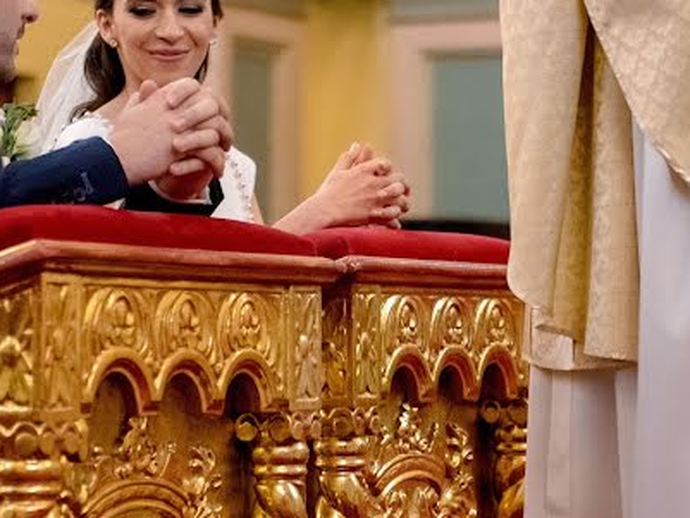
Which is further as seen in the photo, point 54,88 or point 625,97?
point 54,88

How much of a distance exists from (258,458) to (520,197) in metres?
0.48

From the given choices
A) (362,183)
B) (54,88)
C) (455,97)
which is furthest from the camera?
(455,97)

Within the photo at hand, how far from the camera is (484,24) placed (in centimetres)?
1041

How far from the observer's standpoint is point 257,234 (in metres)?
2.54

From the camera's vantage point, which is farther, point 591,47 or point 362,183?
point 362,183

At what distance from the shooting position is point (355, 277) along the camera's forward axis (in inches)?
110

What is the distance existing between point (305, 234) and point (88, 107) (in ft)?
3.70

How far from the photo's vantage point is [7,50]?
2665mm

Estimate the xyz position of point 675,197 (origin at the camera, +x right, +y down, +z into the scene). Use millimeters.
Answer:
(400, -75, 2398)

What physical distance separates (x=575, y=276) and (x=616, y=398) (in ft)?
0.53

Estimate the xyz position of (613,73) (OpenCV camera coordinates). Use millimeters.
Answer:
(336, -233, 2480)

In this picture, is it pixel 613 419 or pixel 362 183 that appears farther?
pixel 362 183

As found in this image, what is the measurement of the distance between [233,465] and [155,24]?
1.35 metres

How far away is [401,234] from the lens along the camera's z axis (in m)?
2.94

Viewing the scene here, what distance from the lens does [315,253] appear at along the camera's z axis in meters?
2.67

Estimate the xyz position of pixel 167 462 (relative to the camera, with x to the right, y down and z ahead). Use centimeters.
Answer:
(-22, 25, 247)

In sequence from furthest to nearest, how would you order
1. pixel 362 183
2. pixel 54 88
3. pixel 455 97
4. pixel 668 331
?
pixel 455 97, pixel 54 88, pixel 362 183, pixel 668 331

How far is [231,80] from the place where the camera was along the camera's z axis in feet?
32.7

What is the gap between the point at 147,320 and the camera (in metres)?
2.38

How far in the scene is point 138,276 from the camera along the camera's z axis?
2361 mm

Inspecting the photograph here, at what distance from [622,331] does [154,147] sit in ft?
2.02

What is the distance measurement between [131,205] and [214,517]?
47 cm
